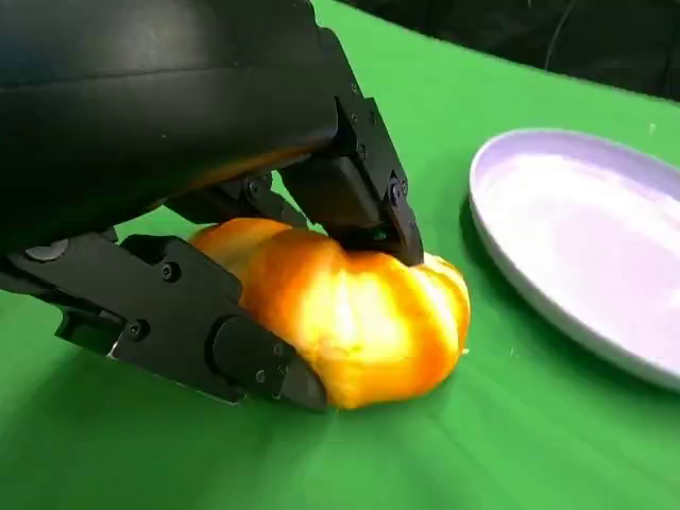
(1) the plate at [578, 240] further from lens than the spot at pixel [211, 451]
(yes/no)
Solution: yes
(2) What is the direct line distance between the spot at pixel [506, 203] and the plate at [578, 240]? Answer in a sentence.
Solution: It's about 4.5 cm.
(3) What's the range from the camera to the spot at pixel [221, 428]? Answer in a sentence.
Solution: It's roughly 13.5 cm from the lens.
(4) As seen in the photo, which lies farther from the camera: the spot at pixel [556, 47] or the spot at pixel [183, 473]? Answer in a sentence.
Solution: The spot at pixel [556, 47] sits farther back.
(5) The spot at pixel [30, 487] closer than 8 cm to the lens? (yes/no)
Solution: no
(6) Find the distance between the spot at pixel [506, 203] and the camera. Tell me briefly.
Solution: Roughly 24.9 cm from the viewpoint.
